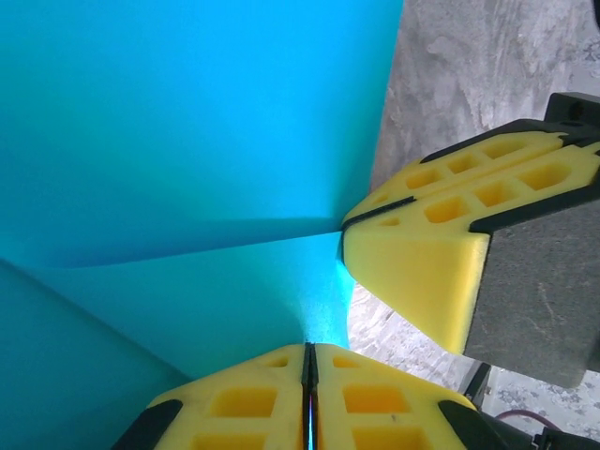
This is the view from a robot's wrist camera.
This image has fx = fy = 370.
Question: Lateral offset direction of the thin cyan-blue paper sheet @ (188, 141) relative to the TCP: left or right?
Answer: Left

